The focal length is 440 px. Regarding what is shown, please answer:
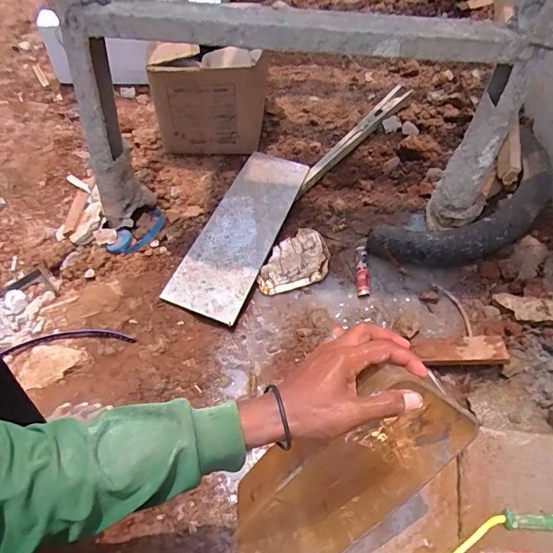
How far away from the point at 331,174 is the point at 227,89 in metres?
0.296

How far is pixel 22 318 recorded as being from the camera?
32.88 inches

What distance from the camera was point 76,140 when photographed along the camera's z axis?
3.534ft

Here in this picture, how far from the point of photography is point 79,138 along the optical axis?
108.6cm

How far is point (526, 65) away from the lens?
2.137ft

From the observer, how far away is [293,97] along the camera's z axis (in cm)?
120.1

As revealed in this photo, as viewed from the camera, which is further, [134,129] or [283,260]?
[134,129]

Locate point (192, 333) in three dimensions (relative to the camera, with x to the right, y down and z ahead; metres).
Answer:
(-0.152, 0.104, 0.798)

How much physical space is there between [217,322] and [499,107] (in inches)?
23.16

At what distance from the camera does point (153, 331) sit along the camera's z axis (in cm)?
79.0

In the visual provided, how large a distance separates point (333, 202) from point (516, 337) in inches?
18.32

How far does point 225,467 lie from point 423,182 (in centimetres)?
80.4

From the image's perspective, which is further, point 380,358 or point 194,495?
point 194,495

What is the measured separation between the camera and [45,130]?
1114 mm

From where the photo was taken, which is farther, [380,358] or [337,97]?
[337,97]

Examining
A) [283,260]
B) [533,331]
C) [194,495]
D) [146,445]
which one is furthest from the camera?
[283,260]

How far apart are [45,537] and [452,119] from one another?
1.173m

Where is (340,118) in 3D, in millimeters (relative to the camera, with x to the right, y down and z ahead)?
(168, -414, 1159)

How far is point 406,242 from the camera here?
0.841 metres

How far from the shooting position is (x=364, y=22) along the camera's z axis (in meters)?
0.646

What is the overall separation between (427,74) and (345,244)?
67.0 cm

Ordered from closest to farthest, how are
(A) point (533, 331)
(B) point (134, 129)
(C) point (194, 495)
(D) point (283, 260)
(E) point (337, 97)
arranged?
1. (C) point (194, 495)
2. (A) point (533, 331)
3. (D) point (283, 260)
4. (B) point (134, 129)
5. (E) point (337, 97)

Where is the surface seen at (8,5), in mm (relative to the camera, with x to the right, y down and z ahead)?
(-955, -965, 1571)
